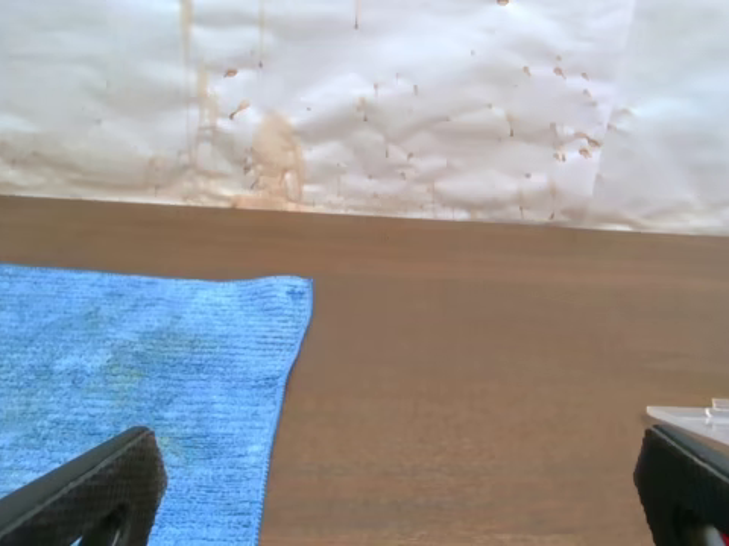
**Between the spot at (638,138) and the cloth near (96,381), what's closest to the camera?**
the cloth near (96,381)

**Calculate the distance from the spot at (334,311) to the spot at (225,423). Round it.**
6 in

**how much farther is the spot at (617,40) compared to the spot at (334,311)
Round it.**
4 in

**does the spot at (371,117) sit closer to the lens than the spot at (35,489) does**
no

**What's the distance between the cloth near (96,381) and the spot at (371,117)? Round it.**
15 in

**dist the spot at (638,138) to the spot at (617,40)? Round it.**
5 in

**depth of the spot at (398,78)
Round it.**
22 in

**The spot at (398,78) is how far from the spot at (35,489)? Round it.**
22 in

